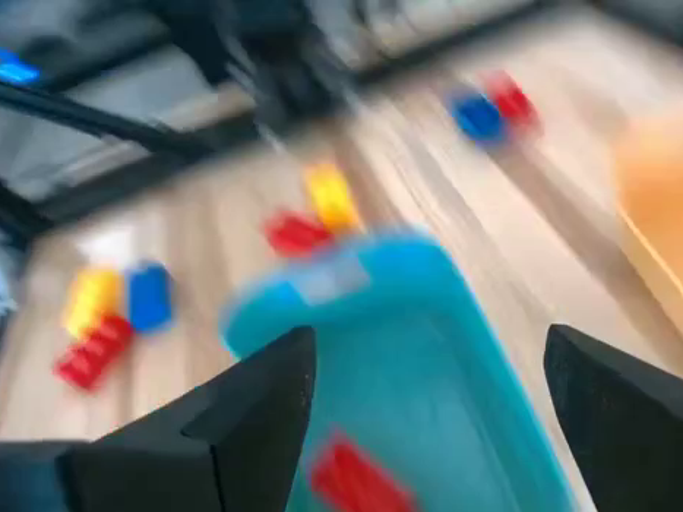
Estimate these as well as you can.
Quick check: is the blue block at <149, 278> more than 2.5 in wide?
[A] No
[B] Yes

[A]

which direction does the blue block at <149, 278> have to move sideways to be centered in the pic?
[A] right
[B] left

[A]

Seen from the wrist camera, is moving the blue block at <149, 278> toward the red block at <296, 233> a move to the right or to the left?
[A] left
[B] right

[B]

Moving the teal bin at <419, 392> horizontally to reach the red block at <296, 233>: right or left?
[A] left
[B] right

[A]

with the teal bin at <419, 392> as reference, is the blue block at <149, 278> up or down in the image
[A] up
[B] down

[A]

